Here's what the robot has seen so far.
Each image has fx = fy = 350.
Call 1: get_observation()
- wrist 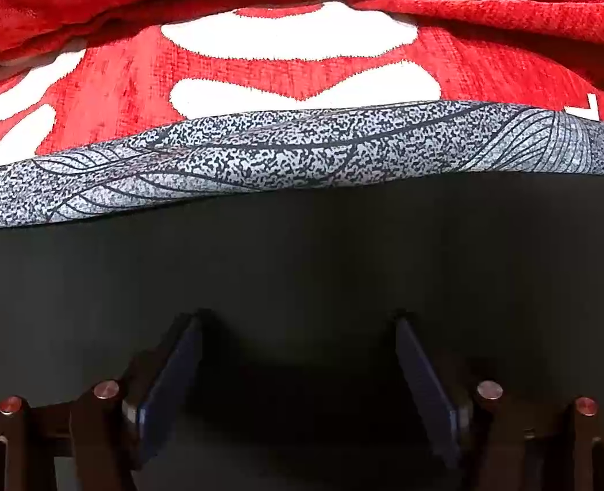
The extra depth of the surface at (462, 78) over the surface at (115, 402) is 7.6 cm.
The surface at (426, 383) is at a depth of 8.9 cm.
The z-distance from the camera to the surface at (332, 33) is 14.9 cm.
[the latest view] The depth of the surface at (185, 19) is 15.2 cm.
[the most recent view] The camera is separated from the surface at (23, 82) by 15.2 cm.
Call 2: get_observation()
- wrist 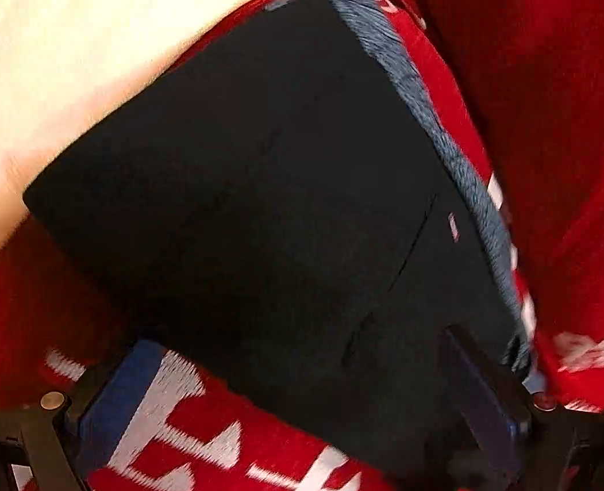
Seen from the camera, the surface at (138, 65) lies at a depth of 10.9 cm.
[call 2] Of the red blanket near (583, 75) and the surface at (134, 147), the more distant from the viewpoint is the red blanket near (583, 75).
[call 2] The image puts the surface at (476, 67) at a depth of 23.8 cm.
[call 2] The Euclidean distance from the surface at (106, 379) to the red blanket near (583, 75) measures 31.5 cm.
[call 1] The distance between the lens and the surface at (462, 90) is 14.6 cm.
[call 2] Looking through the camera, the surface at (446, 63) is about 25.6 cm away.
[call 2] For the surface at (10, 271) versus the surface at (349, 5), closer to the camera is the surface at (10, 271).
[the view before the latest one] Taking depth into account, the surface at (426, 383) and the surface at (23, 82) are 25.5 cm apart.
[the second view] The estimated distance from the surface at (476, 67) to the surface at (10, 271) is 31.9 cm.
